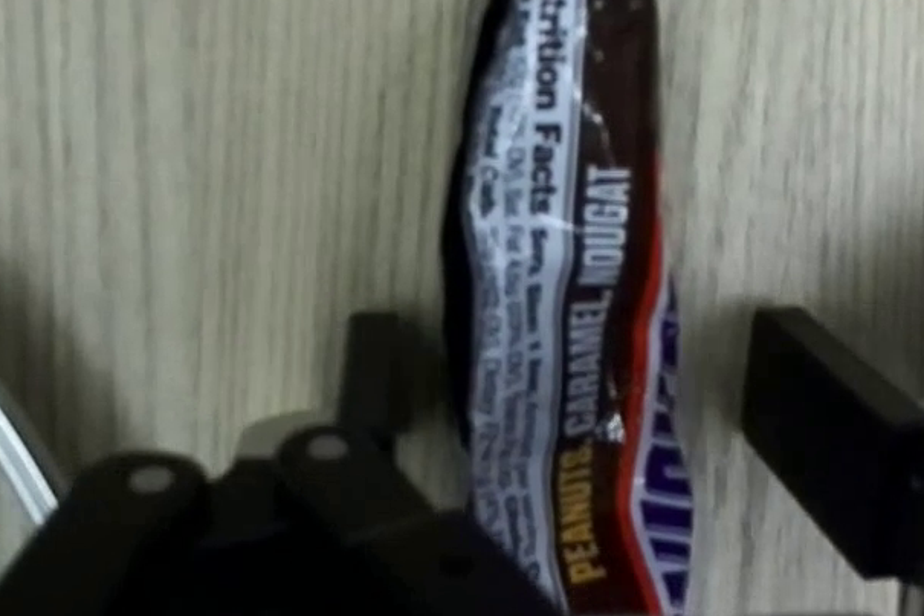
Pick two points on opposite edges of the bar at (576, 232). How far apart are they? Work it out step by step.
Actual span ≈ 2.9 cm
Edge pixels: (442, 242), (664, 227)
Span in pixels = √((664 - 442)² + (242 - 227)²) = 223 px
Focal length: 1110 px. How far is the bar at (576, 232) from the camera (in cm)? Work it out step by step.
Depth = focal length × actual span / span in pixels = 1110 × 2.9 / 223 = 14.4 cm
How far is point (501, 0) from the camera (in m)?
0.138
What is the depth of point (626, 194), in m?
0.141
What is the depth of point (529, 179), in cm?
13.9
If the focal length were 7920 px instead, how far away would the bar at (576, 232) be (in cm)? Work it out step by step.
Depth = focal length × actual span / span in pixels = 7920 × 2.9 / 223 = 103.0 cm
